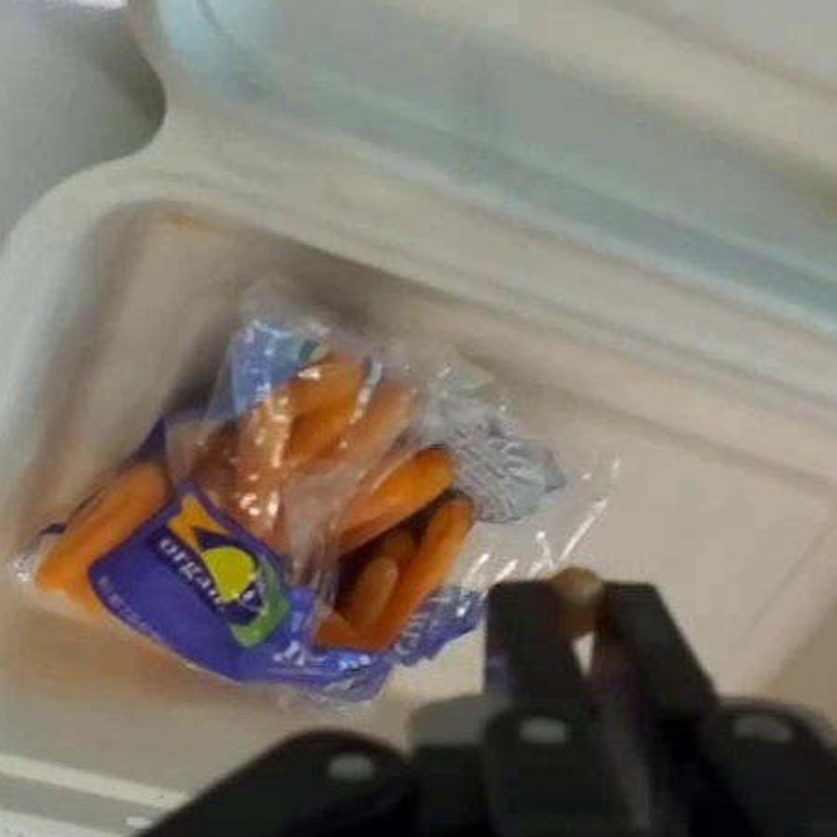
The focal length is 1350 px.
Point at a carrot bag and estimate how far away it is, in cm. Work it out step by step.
Pixel: (299, 537)
Edge pixels: (214, 674), (438, 347)
Apparent size = √((438 − 214)² + (674 − 347)²) = 396 px
Actual size ≈ 8.5 cm
Depth = focal length × actual size / apparent size = 1350 × 8.5 / 396 = 29.0 cm
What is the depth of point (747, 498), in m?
0.32
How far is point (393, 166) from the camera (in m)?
0.22
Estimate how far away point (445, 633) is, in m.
0.31
